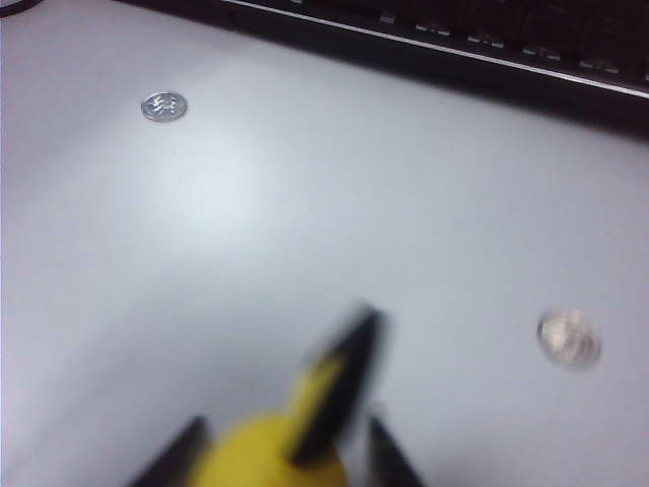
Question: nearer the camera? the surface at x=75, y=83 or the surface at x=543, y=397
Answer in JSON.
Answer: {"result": "surface at x=543, y=397"}

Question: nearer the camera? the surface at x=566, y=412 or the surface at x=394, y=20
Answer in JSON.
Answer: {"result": "surface at x=566, y=412"}

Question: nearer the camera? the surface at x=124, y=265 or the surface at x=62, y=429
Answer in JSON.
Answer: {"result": "surface at x=62, y=429"}

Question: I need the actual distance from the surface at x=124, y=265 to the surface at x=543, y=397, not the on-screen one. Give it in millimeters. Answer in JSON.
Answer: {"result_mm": 135}

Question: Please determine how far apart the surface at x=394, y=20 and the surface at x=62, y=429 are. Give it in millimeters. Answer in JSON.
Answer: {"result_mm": 198}

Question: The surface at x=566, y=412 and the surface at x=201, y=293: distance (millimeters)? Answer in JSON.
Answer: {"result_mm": 114}

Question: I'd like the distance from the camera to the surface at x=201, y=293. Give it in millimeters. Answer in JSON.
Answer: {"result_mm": 147}

